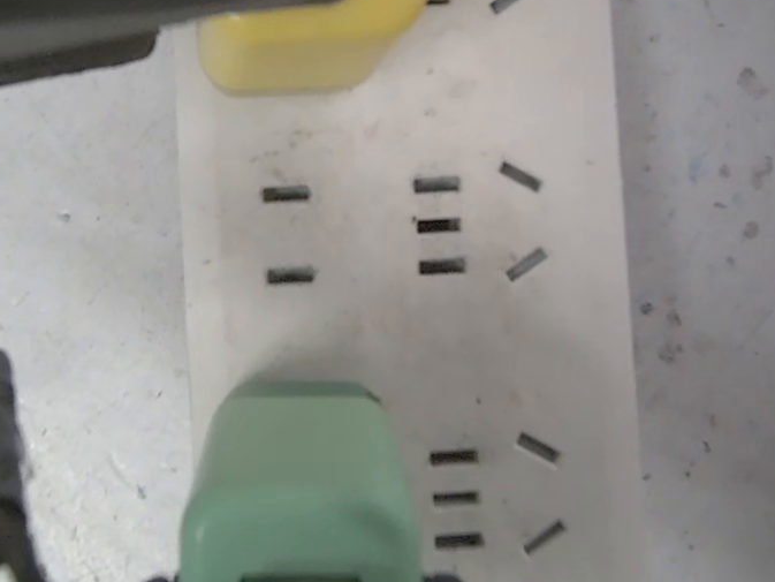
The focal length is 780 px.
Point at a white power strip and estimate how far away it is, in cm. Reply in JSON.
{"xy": [404, 217], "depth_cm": 13.6}
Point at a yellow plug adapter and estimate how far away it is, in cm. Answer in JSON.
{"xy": [320, 44], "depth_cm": 9.9}
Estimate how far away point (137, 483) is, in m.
0.157
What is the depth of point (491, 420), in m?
0.135
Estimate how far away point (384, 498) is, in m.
0.081
